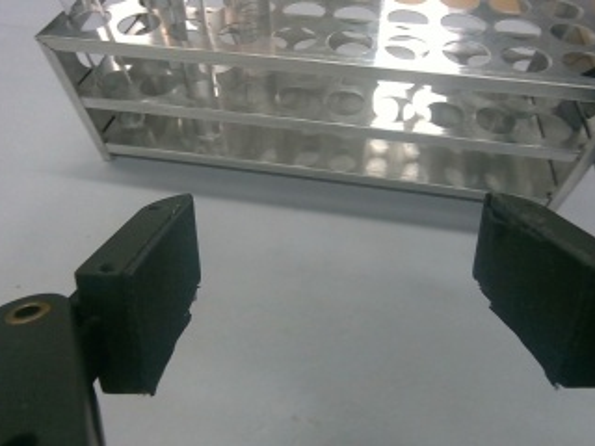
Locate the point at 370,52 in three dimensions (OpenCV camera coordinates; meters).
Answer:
(0.030, -0.070, 0.164)

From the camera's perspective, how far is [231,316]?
174 mm

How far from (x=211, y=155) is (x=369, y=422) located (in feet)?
0.48

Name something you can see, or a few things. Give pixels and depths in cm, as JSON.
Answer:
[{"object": "metal tube rack", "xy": [333, 103], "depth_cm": 17.8}]

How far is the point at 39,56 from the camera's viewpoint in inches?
11.88

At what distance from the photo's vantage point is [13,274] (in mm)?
188

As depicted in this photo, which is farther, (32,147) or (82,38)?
(32,147)

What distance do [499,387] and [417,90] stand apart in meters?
0.13

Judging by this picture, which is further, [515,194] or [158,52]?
[515,194]

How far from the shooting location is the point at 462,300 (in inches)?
6.98

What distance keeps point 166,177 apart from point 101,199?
3.5cm

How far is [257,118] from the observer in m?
0.19

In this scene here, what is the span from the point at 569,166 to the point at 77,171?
0.25m

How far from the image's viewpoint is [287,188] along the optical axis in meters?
0.22

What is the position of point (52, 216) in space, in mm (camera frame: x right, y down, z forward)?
(-125, -3, 209)

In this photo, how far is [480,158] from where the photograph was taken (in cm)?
18.8

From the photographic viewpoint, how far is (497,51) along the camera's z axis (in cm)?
16.5

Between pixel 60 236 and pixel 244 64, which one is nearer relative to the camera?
pixel 244 64
